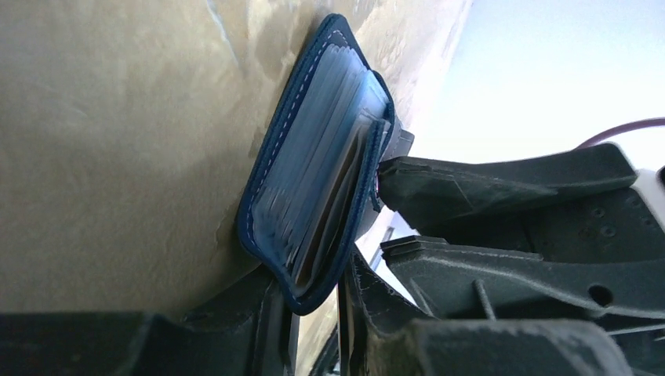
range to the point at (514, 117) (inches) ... 23.8
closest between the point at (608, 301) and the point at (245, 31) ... point at (245, 31)
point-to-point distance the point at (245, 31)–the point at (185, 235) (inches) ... 1.9
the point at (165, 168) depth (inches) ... 2.6
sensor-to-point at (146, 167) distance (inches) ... 2.4
